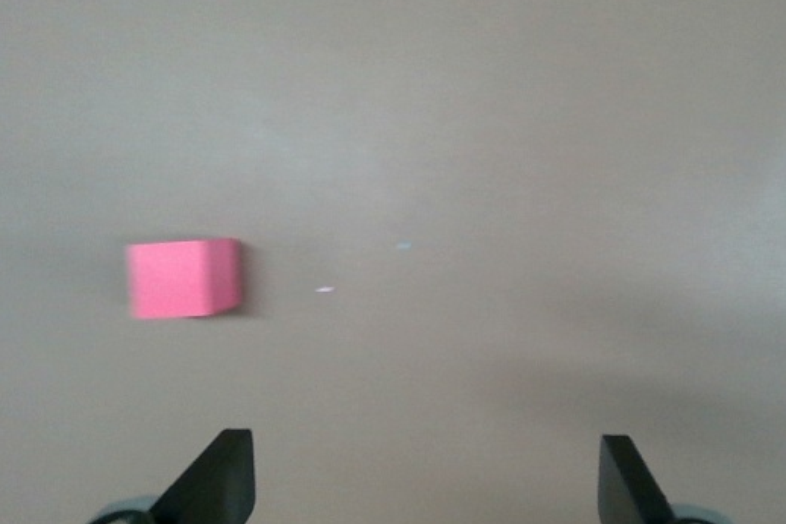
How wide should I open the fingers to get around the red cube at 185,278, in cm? 6.1
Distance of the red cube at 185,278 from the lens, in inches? 18.0
